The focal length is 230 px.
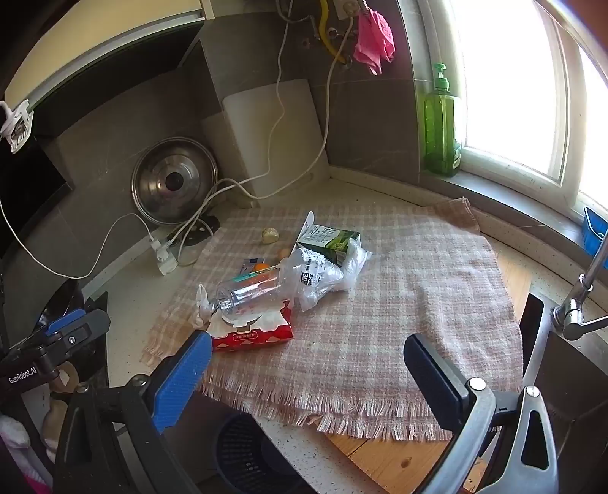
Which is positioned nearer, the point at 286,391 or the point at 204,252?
the point at 286,391

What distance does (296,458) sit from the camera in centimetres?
21.4

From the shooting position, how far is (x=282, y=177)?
653 millimetres

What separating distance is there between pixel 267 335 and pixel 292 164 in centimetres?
52.5

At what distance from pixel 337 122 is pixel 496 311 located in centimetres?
62.4

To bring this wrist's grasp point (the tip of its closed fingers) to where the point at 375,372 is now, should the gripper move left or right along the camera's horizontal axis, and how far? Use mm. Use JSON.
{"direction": "right", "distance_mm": 84}

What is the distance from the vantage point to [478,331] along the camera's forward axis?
0.838 feet

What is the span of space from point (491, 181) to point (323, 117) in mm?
516

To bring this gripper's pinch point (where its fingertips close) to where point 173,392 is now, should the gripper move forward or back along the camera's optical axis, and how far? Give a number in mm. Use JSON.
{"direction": "back", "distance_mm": 59}

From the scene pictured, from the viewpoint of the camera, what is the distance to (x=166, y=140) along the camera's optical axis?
581 millimetres

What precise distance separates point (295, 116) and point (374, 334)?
1.987ft

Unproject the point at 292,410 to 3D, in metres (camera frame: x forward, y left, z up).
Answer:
(0.255, 0.018, -0.186)

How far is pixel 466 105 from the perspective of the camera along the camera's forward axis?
380 millimetres

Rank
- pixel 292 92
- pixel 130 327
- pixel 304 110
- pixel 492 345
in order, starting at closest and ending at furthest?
1. pixel 492 345
2. pixel 130 327
3. pixel 292 92
4. pixel 304 110

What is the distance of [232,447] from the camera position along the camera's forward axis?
0.474 meters

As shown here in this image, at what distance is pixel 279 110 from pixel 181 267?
50.6cm

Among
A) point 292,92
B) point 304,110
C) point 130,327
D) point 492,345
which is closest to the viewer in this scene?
point 492,345

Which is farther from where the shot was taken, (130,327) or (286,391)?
(130,327)

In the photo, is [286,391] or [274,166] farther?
[274,166]

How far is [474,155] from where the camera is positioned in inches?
17.22

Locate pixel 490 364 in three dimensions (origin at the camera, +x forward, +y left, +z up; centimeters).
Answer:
(21.4, -24.2, -13.2)

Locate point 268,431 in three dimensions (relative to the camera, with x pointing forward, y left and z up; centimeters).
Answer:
(24.7, 4.9, -22.0)

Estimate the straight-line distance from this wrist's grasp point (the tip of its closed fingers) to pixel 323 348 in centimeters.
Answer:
19.6

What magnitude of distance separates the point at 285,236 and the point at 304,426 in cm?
40.4

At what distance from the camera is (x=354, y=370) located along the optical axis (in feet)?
0.883

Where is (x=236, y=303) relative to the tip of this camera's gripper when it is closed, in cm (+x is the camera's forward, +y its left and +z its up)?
(15.5, 8.9, -1.3)

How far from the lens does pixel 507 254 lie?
356mm
